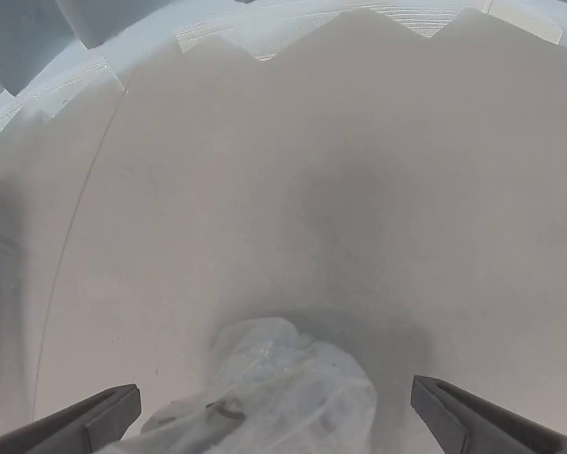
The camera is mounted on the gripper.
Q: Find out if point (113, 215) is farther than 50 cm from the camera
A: no
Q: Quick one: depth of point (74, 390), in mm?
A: 152 mm
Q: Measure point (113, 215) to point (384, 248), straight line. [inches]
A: 7.9 in
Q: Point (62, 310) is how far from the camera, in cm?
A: 18.2 cm
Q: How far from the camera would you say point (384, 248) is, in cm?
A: 16.1 cm
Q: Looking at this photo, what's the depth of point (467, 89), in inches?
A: 8.2 in
